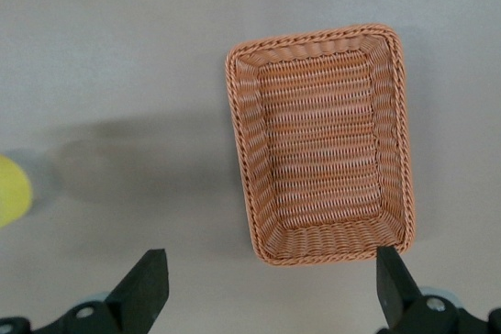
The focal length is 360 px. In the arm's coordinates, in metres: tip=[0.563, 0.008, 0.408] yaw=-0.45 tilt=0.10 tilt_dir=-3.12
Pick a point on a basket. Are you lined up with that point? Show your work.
Basket: pixel (318, 140)
Going straight down, the gripper lands at: (309, 121)
Offset right in the image ≈ 0.014 m
Offset up in the image ≈ -0.031 m
Image right, in the arm's axes = (cos(yaw), sin(yaw)) = (cos(-0.45), sin(-0.45)) = (0.900, -0.435)
Image up, in the arm's axes = (-sin(yaw), cos(yaw)) = (0.435, 0.900)
Move = offset right × image right + offset up × image up = 0.014 × (0.900, -0.435) + (-0.031) × (0.435, 0.900) = (-0.001, -0.034) m
Goal = tip + move = (0.563, 0.008) + (-0.001, -0.034) = (0.562, -0.026) m
Length of the move = √((-0.001)² + (-0.034)²) = 0.034 m
Lined up (within 0.02 m)? 0.034 ≥ 0.02, so no
